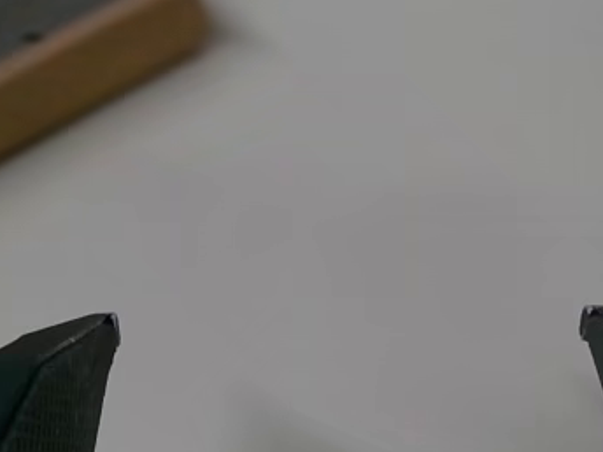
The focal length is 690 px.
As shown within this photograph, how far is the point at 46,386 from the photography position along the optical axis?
7.2 cm

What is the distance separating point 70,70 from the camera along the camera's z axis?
206mm

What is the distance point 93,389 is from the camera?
9.1cm

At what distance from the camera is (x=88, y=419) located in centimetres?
8.9
